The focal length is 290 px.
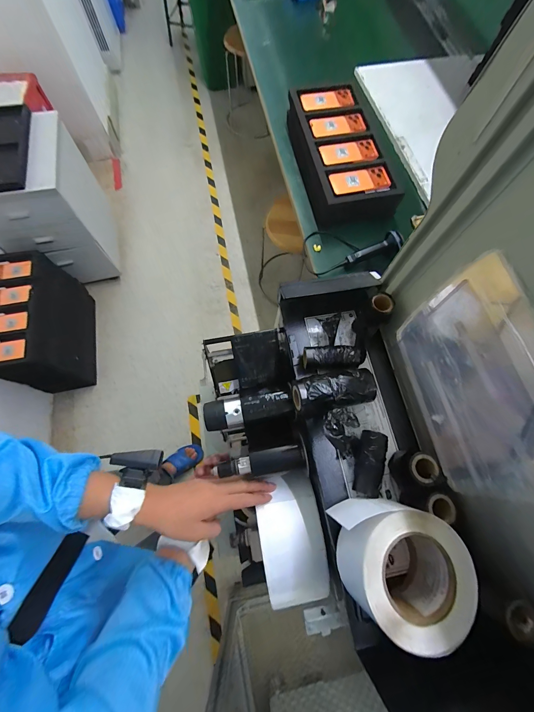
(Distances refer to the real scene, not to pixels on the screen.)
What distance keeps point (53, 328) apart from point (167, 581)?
1.132 metres

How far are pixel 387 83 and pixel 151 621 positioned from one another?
4.973ft

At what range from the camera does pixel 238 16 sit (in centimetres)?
118.8

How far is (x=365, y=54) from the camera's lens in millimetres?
1183

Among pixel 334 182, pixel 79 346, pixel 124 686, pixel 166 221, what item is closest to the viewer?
pixel 124 686

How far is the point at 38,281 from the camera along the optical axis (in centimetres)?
117.2

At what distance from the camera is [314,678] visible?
1027 millimetres

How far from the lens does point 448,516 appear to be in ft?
1.148

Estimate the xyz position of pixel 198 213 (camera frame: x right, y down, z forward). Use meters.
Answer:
(-0.440, -0.912, 1.867)

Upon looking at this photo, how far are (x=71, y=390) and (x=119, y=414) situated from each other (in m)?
0.281

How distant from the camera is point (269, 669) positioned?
3.520 feet

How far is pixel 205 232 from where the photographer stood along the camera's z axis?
1.786 metres

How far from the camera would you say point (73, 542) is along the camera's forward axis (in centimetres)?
45.6

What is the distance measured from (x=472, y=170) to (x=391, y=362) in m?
0.262

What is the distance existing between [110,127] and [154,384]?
1.694 m

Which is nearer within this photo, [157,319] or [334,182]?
[334,182]

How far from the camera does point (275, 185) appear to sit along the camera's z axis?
1.796 m

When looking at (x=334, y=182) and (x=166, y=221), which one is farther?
(x=166, y=221)

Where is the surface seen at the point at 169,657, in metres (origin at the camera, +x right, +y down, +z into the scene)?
(-0.132, 0.408, 0.395)

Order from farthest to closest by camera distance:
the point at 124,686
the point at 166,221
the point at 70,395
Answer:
the point at 166,221, the point at 70,395, the point at 124,686

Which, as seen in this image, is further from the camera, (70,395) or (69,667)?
(70,395)

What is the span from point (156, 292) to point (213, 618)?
1.566 meters

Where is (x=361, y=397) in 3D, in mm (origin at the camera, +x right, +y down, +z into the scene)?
(132, 57, 404)
